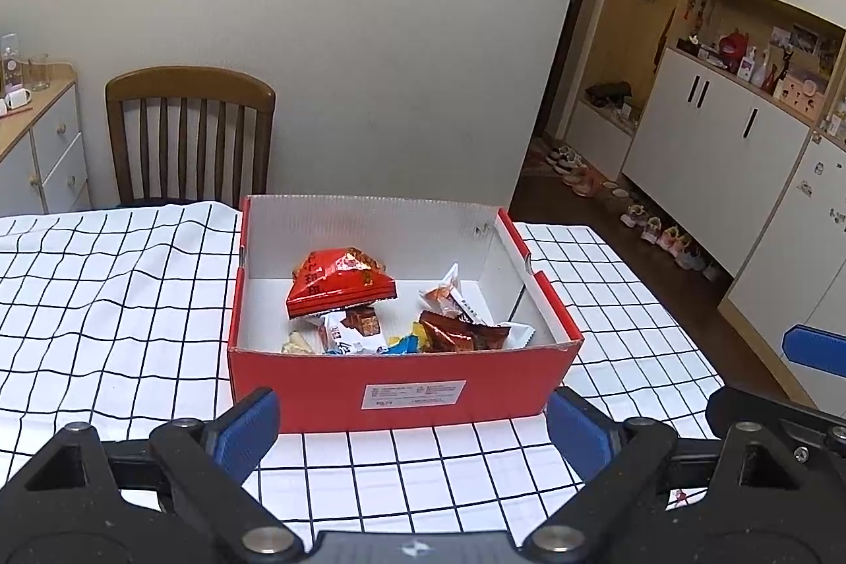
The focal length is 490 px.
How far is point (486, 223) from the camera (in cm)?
53.7
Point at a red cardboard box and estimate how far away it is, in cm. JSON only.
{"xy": [406, 387], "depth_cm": 36.1}
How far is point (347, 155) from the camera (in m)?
1.289
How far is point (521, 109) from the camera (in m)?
1.334
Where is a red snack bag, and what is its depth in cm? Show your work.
Location: (340, 282)
Edge pixels: (291, 287), (380, 269)
Span in pixels = sqrt((380 - 291)^2 + (287 - 269)^2) = 91 px
Actual span: about 8.5 cm
Distance from the camera = focal length * actual span / span in pixels = 490 * 8.5 / 91 = 45.8 cm
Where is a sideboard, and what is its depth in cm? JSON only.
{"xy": [17, 133], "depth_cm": 65.2}
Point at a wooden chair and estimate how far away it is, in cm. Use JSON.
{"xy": [192, 133], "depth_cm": 109.9}
